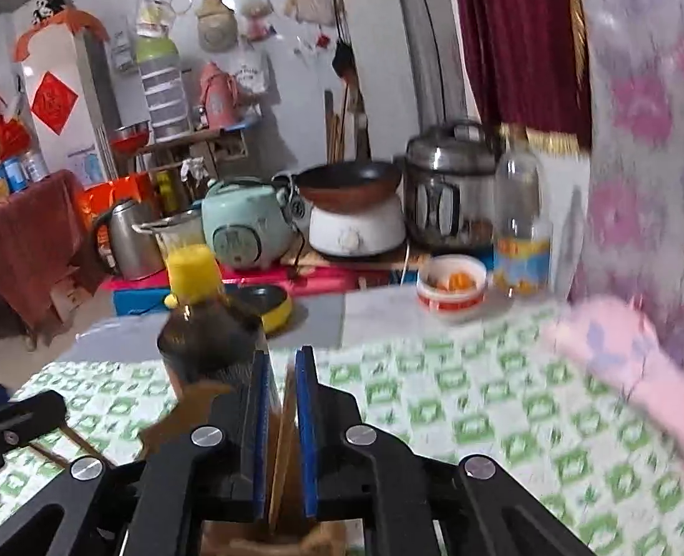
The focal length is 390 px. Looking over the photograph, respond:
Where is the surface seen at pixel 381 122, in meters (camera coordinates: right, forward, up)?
(0.241, 2.047, 0.869)

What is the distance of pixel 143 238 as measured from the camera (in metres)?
0.927

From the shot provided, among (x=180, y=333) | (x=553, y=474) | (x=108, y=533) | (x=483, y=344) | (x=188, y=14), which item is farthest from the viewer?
(x=188, y=14)

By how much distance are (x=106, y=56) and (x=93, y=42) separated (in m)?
0.155

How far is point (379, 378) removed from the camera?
0.496 metres

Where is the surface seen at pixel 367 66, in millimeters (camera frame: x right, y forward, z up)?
(176, 1889, 1153)

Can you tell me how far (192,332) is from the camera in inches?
8.91

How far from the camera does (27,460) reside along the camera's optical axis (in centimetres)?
34.7

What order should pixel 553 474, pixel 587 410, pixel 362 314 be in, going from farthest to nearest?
pixel 362 314 → pixel 587 410 → pixel 553 474

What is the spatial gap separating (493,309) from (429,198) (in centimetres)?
29.9

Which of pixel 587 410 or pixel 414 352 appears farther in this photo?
pixel 414 352

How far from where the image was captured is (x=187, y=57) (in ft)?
6.311

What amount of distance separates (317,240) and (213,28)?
1.817 metres

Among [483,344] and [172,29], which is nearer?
[483,344]

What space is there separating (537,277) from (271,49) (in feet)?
6.768

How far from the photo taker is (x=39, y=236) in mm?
1431

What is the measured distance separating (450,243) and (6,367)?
2.022 m

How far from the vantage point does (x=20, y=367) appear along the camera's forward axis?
1.324 metres

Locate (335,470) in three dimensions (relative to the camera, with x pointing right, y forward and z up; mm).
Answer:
(0, 75, -41)

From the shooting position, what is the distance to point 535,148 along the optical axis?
71.8 cm

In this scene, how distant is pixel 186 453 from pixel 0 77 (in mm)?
3364

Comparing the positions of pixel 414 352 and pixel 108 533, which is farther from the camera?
pixel 414 352

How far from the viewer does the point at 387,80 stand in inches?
75.67
